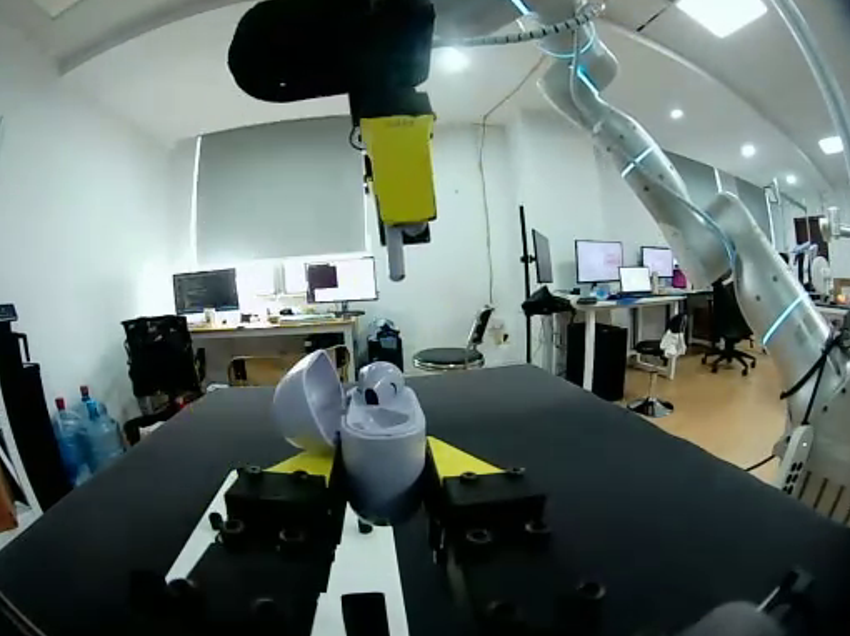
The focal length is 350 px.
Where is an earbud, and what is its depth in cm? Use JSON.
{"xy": [379, 383], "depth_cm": 10.5}
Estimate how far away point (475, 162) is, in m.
2.855
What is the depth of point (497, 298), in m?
2.915
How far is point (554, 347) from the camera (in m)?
2.594
